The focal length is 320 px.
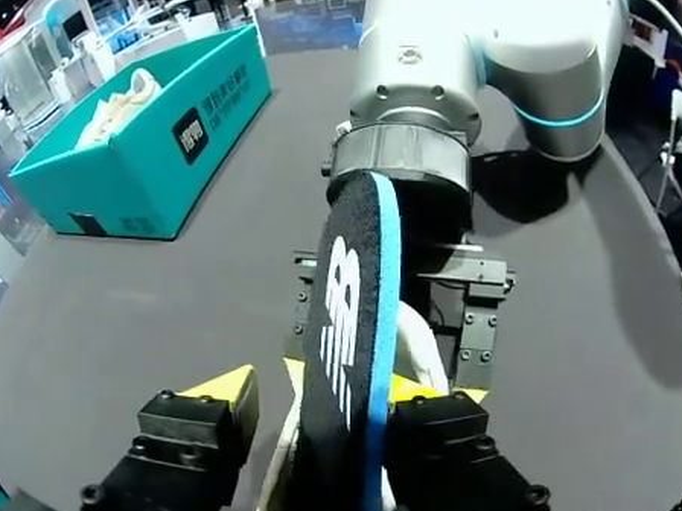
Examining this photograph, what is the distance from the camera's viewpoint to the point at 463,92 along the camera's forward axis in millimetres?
173

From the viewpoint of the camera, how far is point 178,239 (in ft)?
1.091

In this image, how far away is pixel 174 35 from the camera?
3.212 m

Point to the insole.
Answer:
(346, 330)

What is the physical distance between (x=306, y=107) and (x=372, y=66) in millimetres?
328

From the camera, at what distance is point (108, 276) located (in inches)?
12.32

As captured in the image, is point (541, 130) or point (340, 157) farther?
point (541, 130)

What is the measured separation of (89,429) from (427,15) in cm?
45.4

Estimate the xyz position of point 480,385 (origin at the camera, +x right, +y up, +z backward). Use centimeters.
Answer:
(7.5, -7.0, -15.2)

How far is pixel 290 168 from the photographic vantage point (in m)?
0.384

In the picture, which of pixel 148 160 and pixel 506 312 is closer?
pixel 506 312

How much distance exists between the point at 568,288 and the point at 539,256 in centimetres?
4.3

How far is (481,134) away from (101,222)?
52.1cm

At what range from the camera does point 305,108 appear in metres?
0.483

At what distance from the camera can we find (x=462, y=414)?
0.076m

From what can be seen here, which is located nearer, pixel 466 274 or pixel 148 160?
pixel 466 274

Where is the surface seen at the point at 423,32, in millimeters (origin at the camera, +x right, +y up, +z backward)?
(59, 154, -180)

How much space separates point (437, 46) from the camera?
0.579 ft
